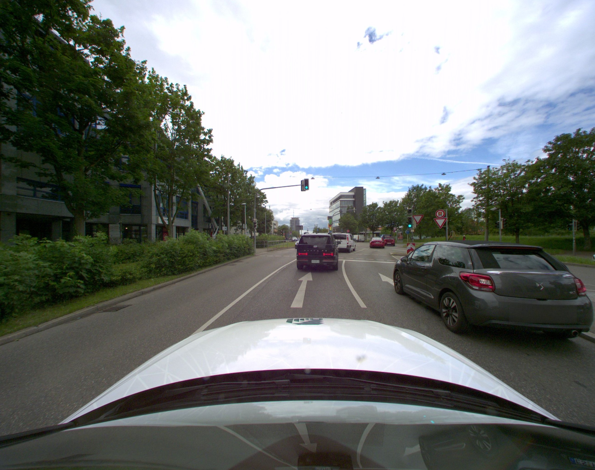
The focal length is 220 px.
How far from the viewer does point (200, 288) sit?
7096mm

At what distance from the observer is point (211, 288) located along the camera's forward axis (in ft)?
23.2

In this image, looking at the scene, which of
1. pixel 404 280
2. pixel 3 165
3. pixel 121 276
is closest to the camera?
pixel 404 280

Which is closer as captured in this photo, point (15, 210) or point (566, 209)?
point (15, 210)

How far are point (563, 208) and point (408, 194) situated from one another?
2850 centimetres

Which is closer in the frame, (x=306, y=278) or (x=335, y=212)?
(x=306, y=278)

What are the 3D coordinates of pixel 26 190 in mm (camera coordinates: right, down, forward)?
(-15562, -2400, 12604)

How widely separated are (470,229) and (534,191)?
61.6 m

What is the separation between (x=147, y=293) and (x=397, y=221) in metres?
48.6

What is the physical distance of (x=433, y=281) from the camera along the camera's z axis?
4.08 meters

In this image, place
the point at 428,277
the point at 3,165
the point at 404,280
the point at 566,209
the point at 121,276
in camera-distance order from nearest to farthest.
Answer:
the point at 428,277, the point at 404,280, the point at 121,276, the point at 3,165, the point at 566,209

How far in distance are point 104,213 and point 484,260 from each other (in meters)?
16.2

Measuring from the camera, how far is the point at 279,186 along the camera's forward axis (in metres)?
19.9

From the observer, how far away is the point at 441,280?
386cm

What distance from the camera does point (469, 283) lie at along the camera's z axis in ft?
10.3

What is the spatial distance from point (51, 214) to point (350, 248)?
72.7 ft

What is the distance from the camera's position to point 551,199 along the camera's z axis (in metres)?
25.8

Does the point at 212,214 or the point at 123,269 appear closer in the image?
the point at 123,269

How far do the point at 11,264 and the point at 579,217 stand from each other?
38.2 meters

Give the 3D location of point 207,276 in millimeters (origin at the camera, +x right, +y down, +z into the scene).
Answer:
(-3989, 1792, 9386)

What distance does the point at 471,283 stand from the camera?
10.7 feet

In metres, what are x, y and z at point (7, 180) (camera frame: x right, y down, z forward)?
(-15.43, -2.75, 11.67)

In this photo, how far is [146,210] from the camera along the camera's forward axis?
2280 centimetres
